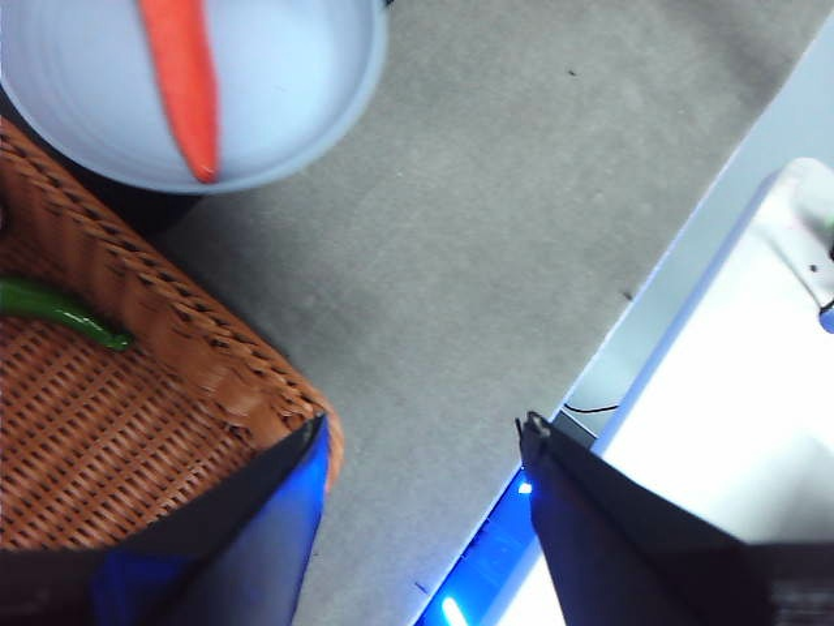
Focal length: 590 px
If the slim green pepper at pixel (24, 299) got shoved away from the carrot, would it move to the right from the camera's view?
No.

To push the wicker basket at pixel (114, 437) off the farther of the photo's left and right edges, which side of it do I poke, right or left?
Left.

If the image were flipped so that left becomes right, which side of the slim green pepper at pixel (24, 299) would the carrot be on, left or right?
Left.

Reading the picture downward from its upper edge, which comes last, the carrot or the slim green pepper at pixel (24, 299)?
The slim green pepper.

